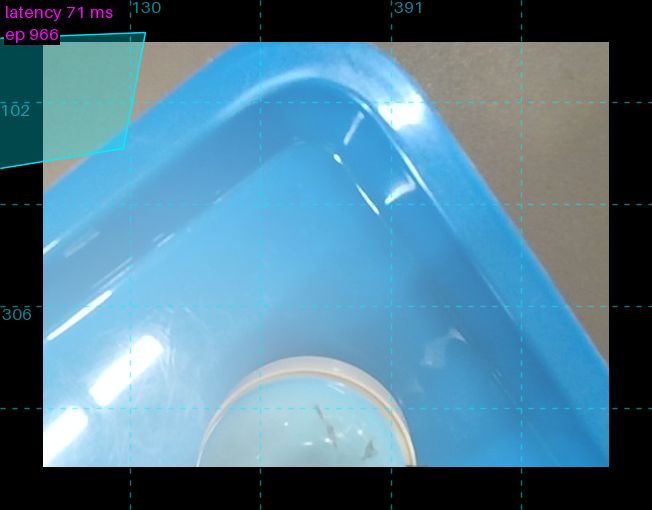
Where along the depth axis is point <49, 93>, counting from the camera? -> 0.171 m
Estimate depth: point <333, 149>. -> 0.163 m
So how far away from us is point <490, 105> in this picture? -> 0.168 m
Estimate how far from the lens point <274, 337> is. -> 0.170 m
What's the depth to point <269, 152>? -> 0.161 m
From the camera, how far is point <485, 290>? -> 0.142 m
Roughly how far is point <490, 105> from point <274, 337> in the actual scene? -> 0.100 m
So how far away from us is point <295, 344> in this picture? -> 0.170 m
